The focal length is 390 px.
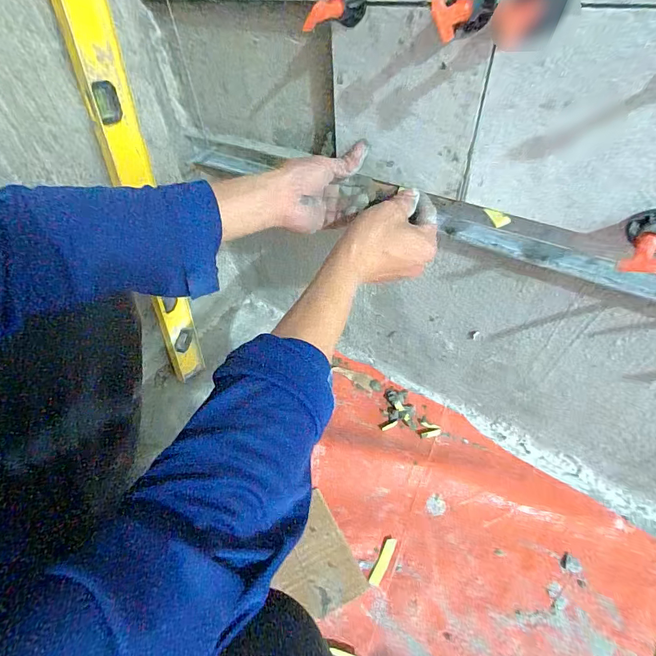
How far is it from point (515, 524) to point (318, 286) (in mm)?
454

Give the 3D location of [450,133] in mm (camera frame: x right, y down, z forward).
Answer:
(107, -173, 359)

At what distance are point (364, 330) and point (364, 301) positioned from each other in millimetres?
68

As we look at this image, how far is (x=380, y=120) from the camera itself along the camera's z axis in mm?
390

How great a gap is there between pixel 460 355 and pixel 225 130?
467 millimetres

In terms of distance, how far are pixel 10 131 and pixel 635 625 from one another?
0.909 metres

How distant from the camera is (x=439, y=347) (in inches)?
23.00

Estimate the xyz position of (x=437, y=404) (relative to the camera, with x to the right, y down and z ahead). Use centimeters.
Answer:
(18.1, 12.9, 66.0)

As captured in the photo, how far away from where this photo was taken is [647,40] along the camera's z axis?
256 millimetres

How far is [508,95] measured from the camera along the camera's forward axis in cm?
31.4

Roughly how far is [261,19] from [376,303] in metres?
0.374

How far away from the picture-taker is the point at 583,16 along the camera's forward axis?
0.867 ft

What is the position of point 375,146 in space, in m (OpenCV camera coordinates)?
(0.047, -0.186, 0.409)

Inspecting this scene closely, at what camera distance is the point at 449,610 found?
0.477 meters

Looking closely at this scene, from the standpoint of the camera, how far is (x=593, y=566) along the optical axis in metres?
0.505

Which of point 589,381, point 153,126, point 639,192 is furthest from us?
point 153,126

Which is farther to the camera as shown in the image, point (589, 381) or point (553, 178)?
point (589, 381)

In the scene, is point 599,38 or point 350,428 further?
point 350,428

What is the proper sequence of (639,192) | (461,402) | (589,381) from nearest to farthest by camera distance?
(639,192)
(589,381)
(461,402)

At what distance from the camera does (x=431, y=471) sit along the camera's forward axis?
22.67 inches

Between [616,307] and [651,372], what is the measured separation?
0.086m

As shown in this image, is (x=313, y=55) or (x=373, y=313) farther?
(x=373, y=313)

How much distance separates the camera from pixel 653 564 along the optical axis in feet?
1.648
